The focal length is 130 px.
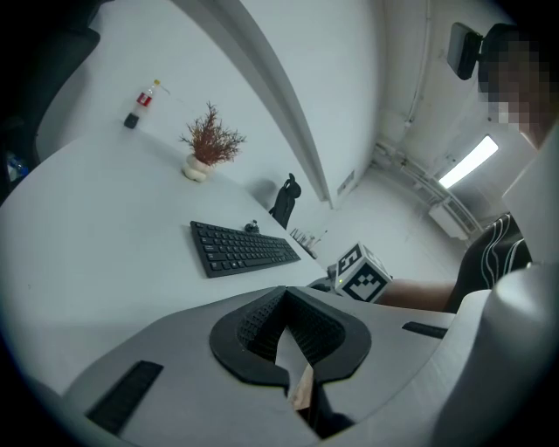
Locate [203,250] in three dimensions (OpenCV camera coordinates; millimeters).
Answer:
(-141, 47, 209)

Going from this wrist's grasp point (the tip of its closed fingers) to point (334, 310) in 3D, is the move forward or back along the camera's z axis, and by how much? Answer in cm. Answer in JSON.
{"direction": "back", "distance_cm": 4.7}

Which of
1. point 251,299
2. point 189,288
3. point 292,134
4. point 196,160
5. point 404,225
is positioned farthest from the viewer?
point 404,225

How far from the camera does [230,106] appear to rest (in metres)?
0.590

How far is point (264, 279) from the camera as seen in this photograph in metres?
0.296

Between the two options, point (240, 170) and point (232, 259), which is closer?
point (232, 259)

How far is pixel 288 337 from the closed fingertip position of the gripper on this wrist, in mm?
171

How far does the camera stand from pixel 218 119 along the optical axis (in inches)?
23.78

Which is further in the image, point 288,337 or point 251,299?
point 288,337

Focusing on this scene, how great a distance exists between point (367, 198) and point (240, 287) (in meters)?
3.456

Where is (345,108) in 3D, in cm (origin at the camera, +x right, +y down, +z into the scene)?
(60.8, -112.8, 97.5)

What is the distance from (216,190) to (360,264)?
0.583 metres

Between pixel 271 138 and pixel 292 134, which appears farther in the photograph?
pixel 292 134

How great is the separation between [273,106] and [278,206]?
75.7cm

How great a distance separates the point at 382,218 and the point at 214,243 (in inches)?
134.24

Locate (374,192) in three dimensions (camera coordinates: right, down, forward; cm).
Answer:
(222.5, -76.6, 281.1)

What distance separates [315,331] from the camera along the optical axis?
66 millimetres

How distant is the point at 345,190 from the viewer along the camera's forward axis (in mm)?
2714

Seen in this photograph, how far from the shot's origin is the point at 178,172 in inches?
15.59

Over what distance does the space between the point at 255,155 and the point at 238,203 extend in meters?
0.562

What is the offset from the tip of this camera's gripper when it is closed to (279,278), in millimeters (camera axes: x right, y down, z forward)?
(-17, 98, 242)

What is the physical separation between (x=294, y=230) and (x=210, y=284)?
2.474 metres

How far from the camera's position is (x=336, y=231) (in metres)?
3.004

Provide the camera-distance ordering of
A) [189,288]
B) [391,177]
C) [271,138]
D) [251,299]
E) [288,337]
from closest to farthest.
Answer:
[251,299], [189,288], [288,337], [271,138], [391,177]

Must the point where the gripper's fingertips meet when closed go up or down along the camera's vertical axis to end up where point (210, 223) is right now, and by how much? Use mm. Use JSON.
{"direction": "up", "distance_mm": 55}

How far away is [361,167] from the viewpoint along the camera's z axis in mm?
2456

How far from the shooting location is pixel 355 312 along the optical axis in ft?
0.190
